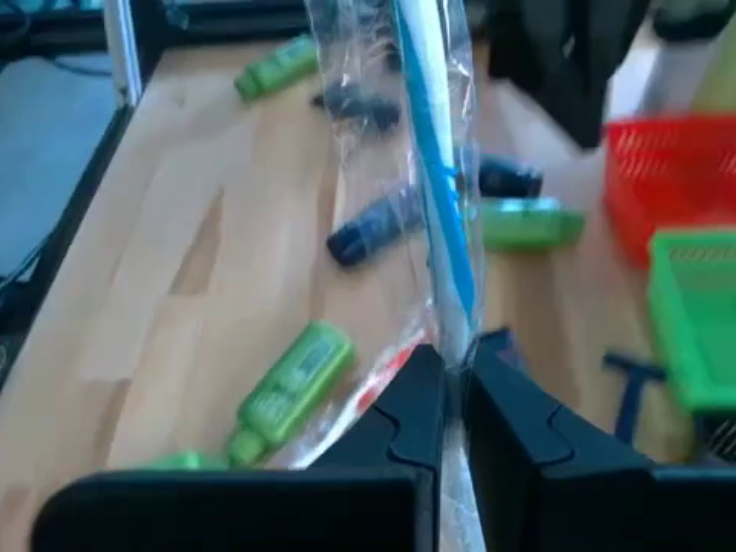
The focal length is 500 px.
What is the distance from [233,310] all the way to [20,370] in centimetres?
15.3

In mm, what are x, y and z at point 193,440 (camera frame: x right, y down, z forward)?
(-110, 105, 326)

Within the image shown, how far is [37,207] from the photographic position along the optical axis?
0.481 meters

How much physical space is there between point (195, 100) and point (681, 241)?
477 mm

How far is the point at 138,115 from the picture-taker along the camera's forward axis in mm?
534

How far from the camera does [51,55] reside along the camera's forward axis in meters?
0.630

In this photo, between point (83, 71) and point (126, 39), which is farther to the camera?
point (83, 71)

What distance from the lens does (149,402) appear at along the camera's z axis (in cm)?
34.5

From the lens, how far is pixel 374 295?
14.64 inches

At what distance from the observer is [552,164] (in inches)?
16.82

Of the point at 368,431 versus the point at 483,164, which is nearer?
the point at 368,431

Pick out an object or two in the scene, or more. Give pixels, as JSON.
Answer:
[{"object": "clear-wrapped blue-and-white stick", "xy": [430, 183]}, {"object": "wrapped stick", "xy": [448, 230]}]

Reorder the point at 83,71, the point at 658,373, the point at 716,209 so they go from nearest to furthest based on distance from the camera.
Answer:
1. the point at 658,373
2. the point at 716,209
3. the point at 83,71

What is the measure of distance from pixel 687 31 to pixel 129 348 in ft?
1.340

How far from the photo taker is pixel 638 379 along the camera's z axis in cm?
30.5

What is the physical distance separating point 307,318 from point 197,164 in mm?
209

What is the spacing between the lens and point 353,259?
1.236ft

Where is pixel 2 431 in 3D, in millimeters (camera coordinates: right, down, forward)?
(-241, 103, 348)
